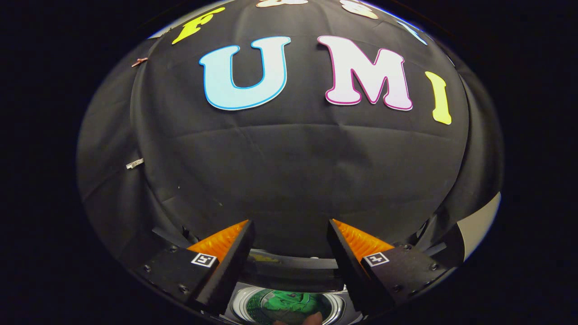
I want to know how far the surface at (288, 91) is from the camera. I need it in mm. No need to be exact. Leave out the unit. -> 382
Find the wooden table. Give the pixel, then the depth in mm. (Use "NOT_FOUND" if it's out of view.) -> NOT_FOUND
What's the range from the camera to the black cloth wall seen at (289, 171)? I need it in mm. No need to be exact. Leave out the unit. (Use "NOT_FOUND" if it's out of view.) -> 493
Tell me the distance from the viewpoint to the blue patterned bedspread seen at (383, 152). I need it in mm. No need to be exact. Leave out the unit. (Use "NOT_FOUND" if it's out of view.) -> NOT_FOUND
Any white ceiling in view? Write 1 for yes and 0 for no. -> 0
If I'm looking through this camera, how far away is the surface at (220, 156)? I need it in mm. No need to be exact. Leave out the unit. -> 475
